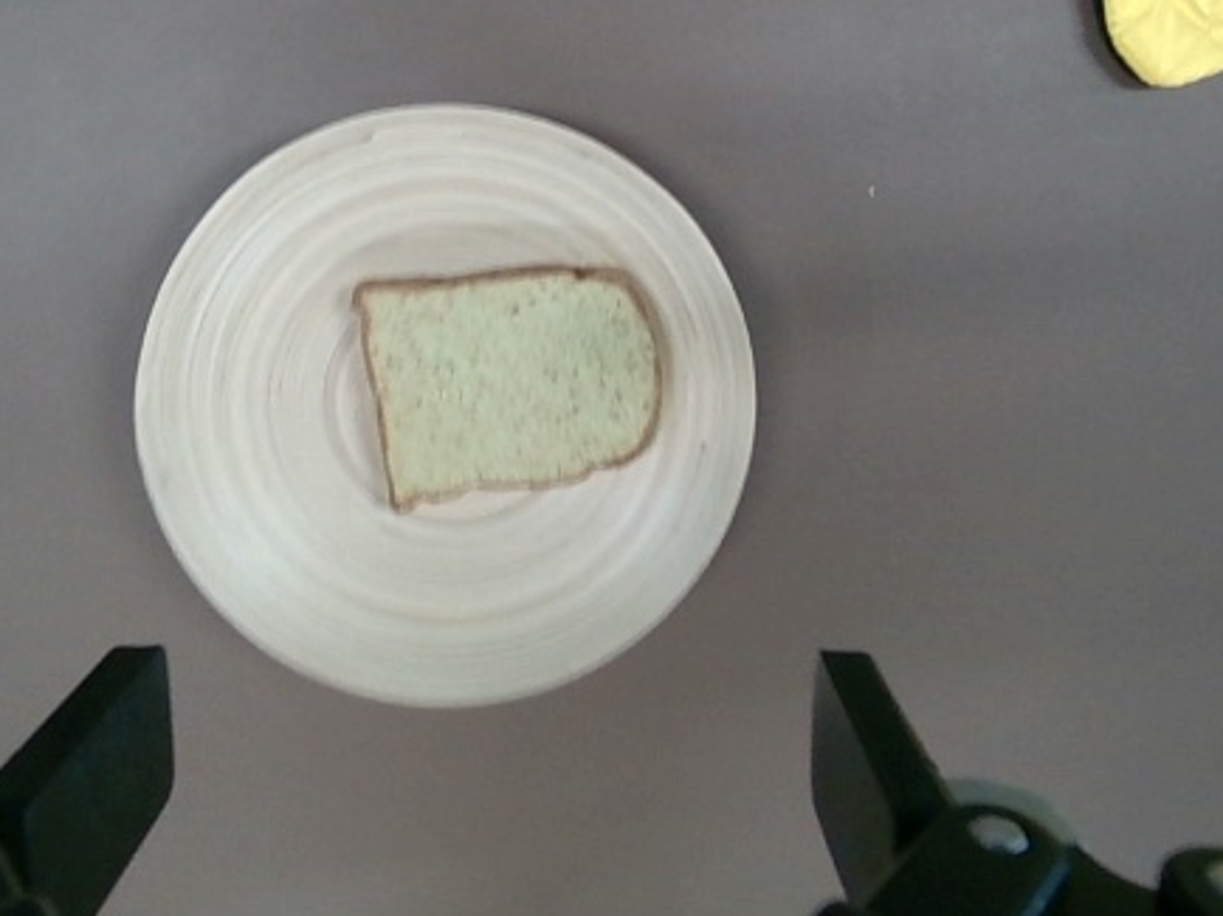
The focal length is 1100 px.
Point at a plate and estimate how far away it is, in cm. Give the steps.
Location: (486, 598)
Opposite edges: (136, 404), (753, 404)
Span in the image = 753 − 136 = 617 px
True span ≈ 30.8 cm
Distance from the camera = focal length × true span ÷ span in the image = 1100 × 30.8 ÷ 617 = 54.9 cm
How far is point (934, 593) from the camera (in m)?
0.618
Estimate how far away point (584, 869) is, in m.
0.616
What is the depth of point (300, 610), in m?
0.563
